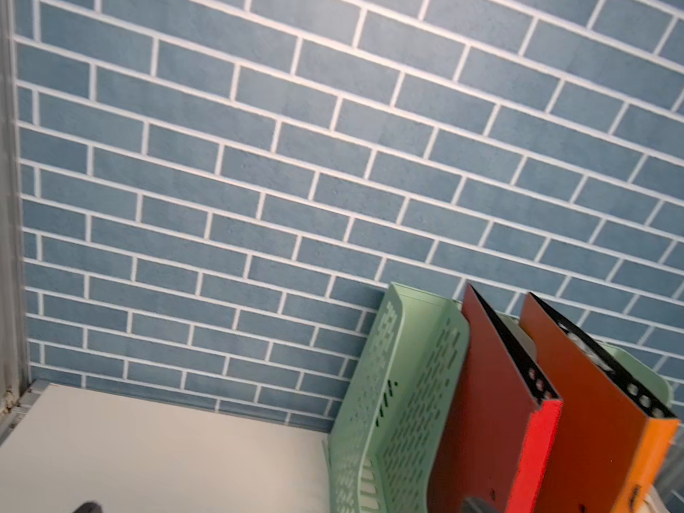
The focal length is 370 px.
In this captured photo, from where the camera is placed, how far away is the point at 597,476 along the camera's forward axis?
324 millimetres

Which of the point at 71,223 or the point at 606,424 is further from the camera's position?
the point at 71,223

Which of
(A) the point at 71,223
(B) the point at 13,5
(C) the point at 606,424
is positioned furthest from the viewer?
(A) the point at 71,223

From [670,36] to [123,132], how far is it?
2.118 feet

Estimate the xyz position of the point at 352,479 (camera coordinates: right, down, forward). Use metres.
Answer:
(0.011, 0.252, 0.425)

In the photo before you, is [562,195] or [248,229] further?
[562,195]

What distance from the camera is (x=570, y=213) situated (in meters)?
0.565

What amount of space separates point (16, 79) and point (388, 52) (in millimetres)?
427

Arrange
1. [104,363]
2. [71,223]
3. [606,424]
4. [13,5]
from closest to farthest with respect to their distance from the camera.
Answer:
[606,424], [13,5], [71,223], [104,363]

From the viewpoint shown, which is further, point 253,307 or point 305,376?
point 305,376

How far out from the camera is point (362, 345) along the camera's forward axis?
1.893ft

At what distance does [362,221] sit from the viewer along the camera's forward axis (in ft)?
1.687

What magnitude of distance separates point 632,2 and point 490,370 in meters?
0.423

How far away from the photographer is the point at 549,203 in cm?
55.4

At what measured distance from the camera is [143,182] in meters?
0.447

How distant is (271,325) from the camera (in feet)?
1.769

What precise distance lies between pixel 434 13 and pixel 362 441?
46.4 cm

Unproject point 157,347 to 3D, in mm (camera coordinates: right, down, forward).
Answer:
(-285, 131, 515)

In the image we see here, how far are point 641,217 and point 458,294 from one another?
254 millimetres

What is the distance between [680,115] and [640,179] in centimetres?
7.4

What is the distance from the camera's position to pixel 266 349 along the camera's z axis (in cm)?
55.0

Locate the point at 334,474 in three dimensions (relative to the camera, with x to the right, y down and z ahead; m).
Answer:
(-0.012, 0.291, 0.499)

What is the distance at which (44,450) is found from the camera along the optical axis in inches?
15.30
